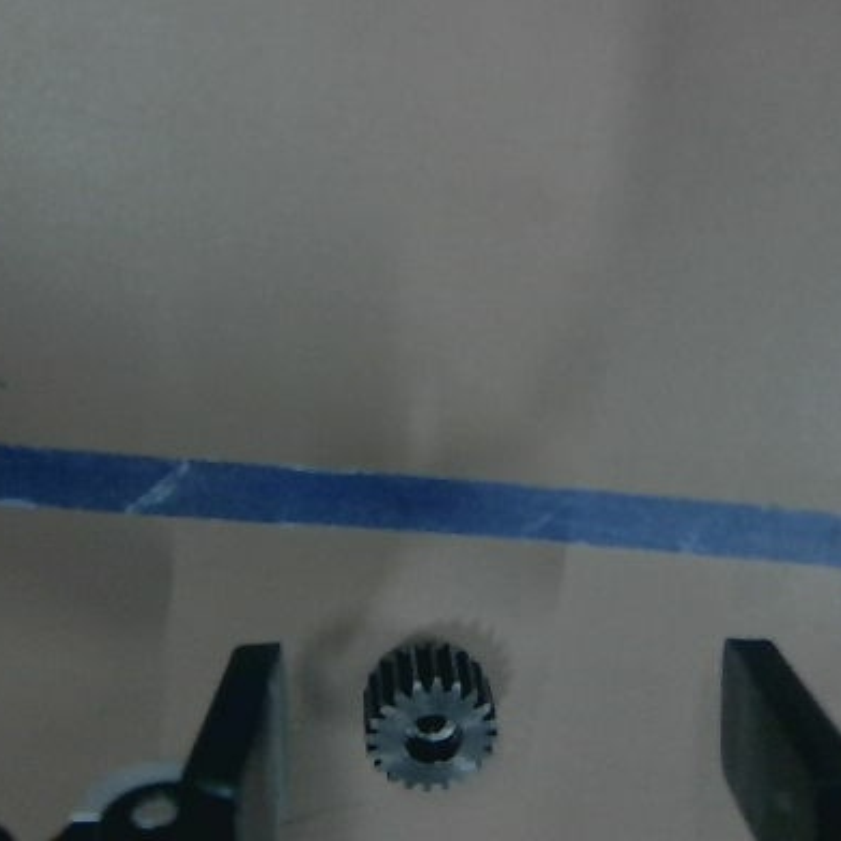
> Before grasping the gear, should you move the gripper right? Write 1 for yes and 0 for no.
0
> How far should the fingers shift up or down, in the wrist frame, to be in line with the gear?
2 millimeters down.
